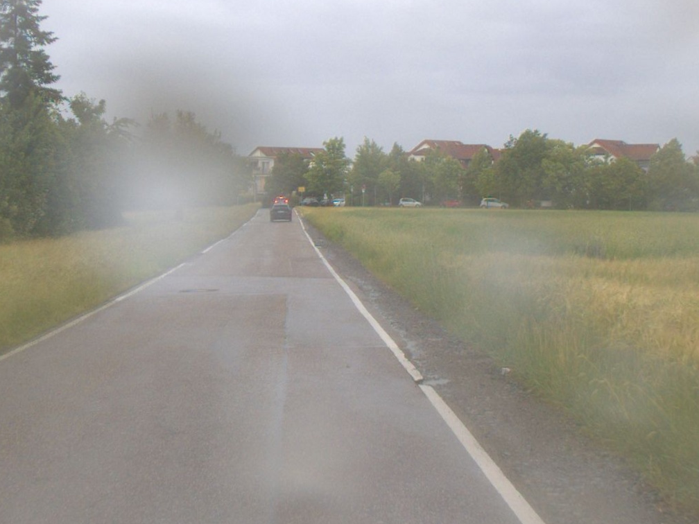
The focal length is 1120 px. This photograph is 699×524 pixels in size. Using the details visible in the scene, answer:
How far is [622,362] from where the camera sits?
27.7 feet

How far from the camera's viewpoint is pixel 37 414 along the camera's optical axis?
8434 millimetres

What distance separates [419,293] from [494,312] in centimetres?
530

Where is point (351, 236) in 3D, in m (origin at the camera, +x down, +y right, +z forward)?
(-0.91, 0.10, 41.75)

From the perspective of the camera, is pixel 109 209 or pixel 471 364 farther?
pixel 109 209

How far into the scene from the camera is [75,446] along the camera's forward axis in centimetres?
731

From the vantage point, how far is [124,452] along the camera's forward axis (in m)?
7.09

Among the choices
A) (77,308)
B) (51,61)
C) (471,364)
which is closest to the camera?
(471,364)

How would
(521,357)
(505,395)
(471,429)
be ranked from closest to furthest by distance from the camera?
1. (471,429)
2. (505,395)
3. (521,357)

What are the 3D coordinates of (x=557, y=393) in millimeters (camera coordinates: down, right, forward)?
(984, 1634, 8941)

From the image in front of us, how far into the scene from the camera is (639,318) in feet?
31.3

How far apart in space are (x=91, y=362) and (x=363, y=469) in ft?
18.4

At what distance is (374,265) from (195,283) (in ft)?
22.1

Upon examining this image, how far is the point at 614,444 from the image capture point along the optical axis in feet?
24.1

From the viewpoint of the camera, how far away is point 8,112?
55.7 meters

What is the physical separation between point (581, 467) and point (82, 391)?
462 centimetres

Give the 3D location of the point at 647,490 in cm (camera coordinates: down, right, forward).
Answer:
(121, 165, 636)

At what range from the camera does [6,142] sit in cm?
4912

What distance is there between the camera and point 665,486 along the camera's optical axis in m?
6.29

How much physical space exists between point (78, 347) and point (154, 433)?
5.40 metres

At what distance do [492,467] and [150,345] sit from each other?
672 cm

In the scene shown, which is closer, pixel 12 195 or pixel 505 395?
pixel 505 395

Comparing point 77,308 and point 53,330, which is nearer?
point 53,330
